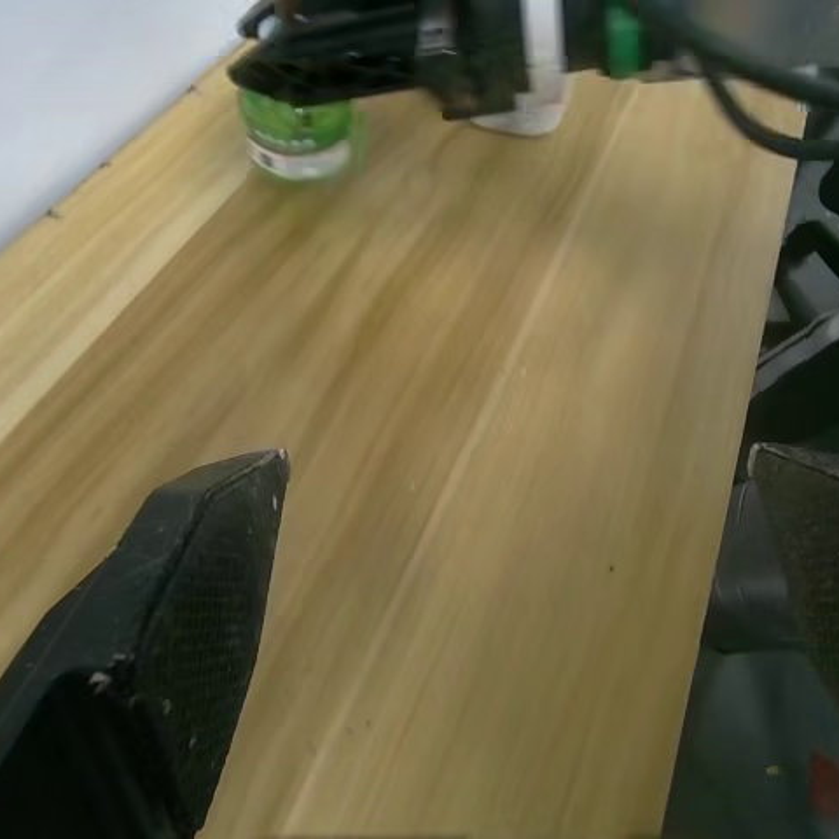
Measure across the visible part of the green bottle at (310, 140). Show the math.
Physical size: about 4.1 cm
Edges: (249, 133), (350, 145)
Apparent size = sqrt((350 - 249)^2 + (145 - 133)^2) = 102 px
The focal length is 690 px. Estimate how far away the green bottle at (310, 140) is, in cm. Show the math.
Distance = focal length * physical size / apparent size = 690 * 4.1 / 102 = 27.7 cm
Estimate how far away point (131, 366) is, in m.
0.261
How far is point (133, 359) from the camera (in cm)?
26.2
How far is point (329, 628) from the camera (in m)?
0.227
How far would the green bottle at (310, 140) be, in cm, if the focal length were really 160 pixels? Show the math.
Distance = focal length * physical size / apparent size = 160 * 4.1 / 102 = 6.4 cm
